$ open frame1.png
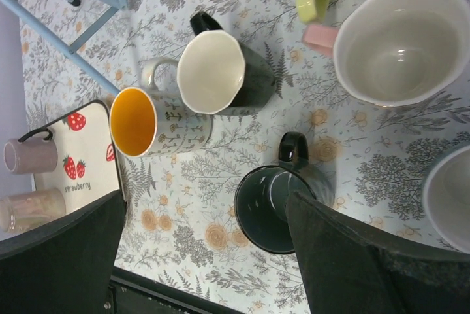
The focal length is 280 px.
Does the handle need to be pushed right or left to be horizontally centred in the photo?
Left.
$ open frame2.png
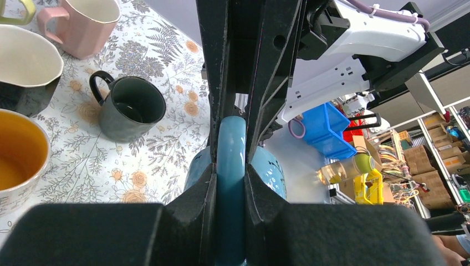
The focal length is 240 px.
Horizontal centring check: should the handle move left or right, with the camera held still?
Right.
